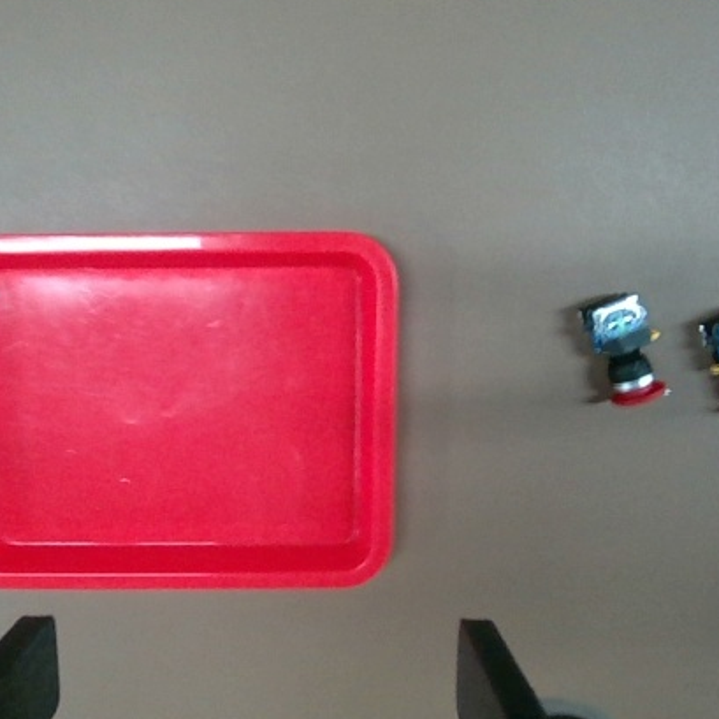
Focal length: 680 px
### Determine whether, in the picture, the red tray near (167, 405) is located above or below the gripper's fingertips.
above

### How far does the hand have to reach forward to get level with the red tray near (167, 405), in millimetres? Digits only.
355

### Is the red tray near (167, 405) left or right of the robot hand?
left

